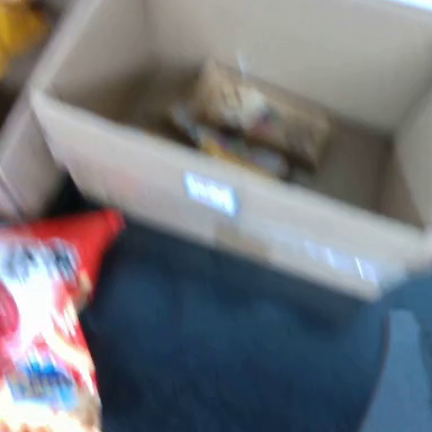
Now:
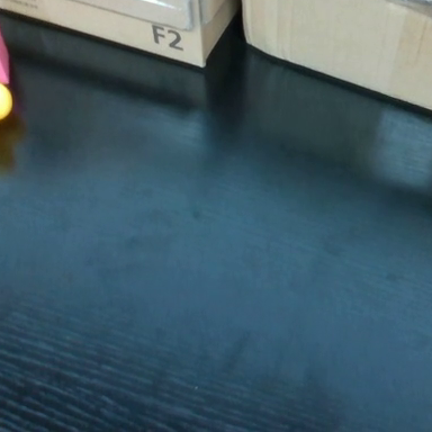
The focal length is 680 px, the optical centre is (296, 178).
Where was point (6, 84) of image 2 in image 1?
out of view
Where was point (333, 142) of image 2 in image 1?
[163, 303]
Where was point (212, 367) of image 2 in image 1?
out of view
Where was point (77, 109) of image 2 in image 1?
out of view
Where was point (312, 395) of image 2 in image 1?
out of view
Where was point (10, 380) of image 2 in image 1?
out of view
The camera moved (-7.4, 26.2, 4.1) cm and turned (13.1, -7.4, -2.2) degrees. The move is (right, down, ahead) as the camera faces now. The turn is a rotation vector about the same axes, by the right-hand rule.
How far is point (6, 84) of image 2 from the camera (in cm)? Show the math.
Same point in image 1: out of view, so can't triangulate
Estimated depth ≈ 52.9 cm
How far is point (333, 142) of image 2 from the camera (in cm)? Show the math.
Same point in image 1: (163, 303)
Lens distortion: small
With the camera's turn undone = (163, 303) rotated by (-13.1, 7.4, 2.2) degrees = (239, 466)
Disparity in y = 466 - 142 = 324 px
Pixels from centre = 466 - 178 = 288 px
Depth = (focal length · move down - pixels from centre · move ahead) / disparity = (680 · 26.2 - 288 · 4.1) / 324 = (17816 - 1180.8) / 324 = 16635.2 / 324 = 51.3 cm
